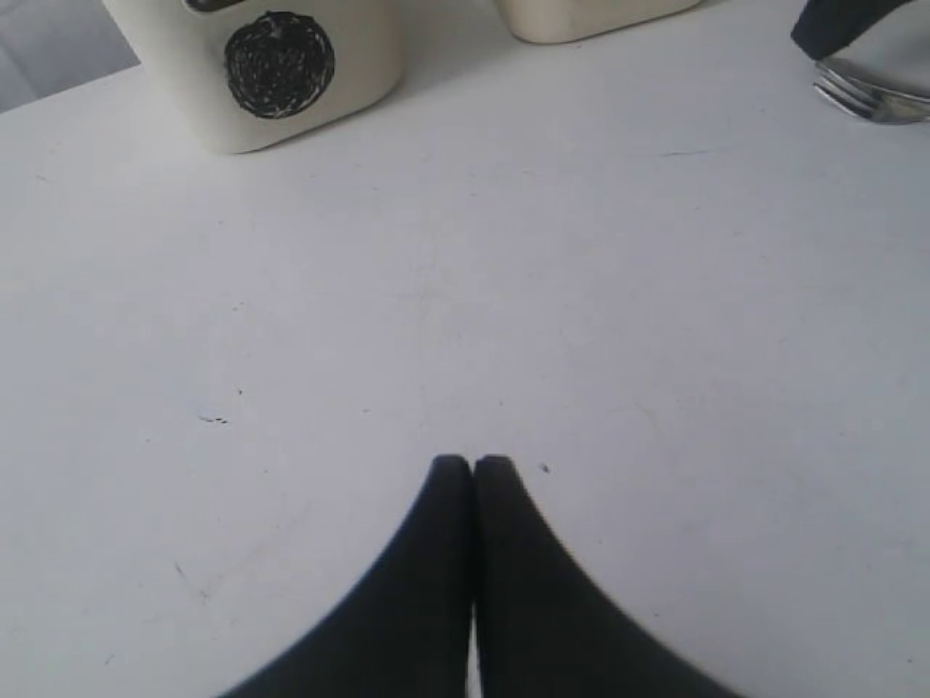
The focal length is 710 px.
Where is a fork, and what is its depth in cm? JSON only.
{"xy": [869, 102], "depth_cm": 37.9}
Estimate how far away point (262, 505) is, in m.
0.281
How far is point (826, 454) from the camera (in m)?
0.248
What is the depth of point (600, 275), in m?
0.331
